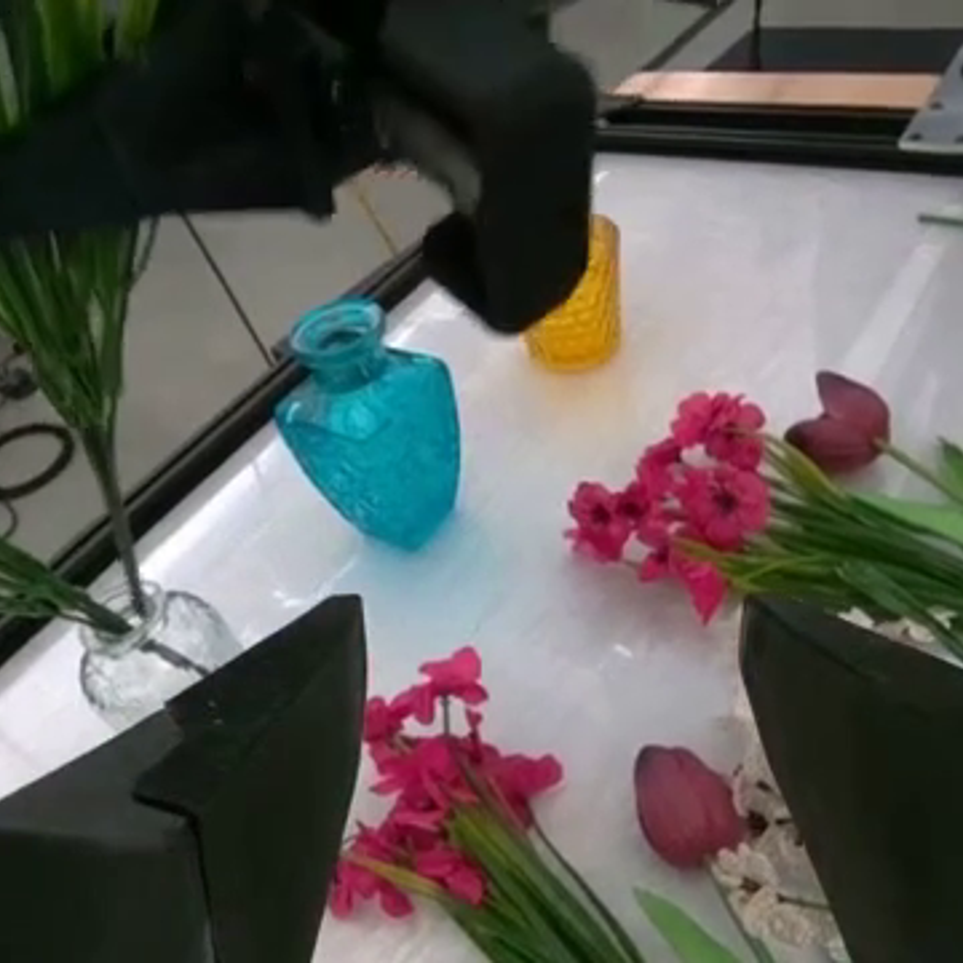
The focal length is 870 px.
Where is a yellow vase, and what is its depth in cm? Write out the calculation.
Location: (576, 335)
Endpoints: (555, 369), (617, 260)
Span in the image = √((617 − 555)² + (369 − 260)²) = 125 px
Real span ≈ 7.9 cm
Distance from the camera = focal length × real span / span in the image = 870 × 7.9 / 125 = 55.0 cm
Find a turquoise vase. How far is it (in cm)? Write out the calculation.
Location: (367, 423)
Endpoints: (314, 480), (435, 359)
Span in the image = √((435 − 314)² + (480 − 359)²) = 171 px
Real span ≈ 8.6 cm
Distance from the camera = focal length × real span / span in the image = 870 × 8.6 / 171 = 43.8 cm
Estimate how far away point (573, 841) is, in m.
0.34
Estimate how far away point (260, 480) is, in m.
0.55
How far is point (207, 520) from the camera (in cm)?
53.4
